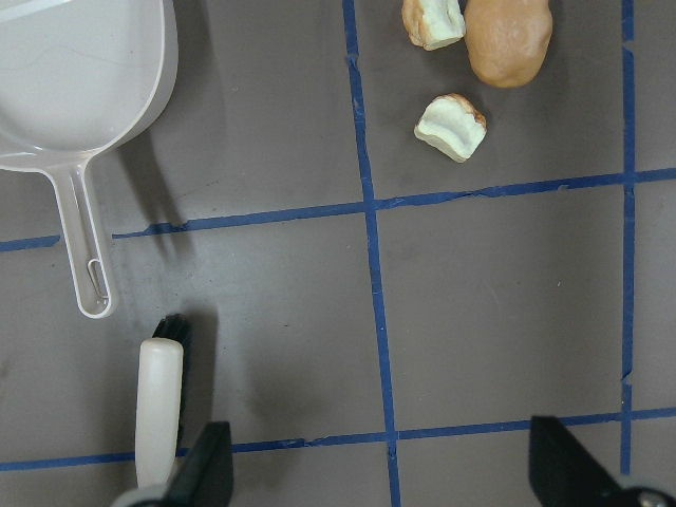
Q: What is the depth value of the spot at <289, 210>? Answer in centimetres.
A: Its depth is about 46.2 centimetres.
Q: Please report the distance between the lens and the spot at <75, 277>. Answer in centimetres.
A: 37.5 centimetres, roughly.
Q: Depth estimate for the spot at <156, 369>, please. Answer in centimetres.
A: The spot at <156, 369> sits about 43.8 centimetres away.
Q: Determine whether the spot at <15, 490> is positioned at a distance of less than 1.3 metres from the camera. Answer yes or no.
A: yes
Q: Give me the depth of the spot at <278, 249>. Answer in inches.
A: I'd say 18.5 inches.
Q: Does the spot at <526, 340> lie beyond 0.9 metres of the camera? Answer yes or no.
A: no
